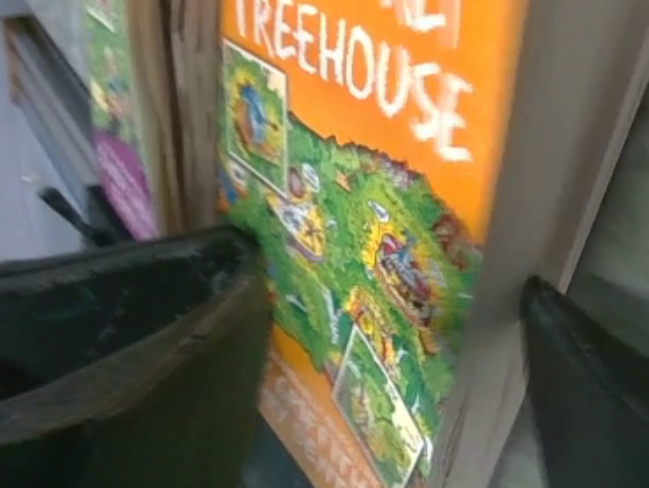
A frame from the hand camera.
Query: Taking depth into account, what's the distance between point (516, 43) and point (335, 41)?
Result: 6.0 cm
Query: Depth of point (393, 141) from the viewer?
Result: 14.6 cm
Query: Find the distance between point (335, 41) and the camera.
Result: 15.6 cm
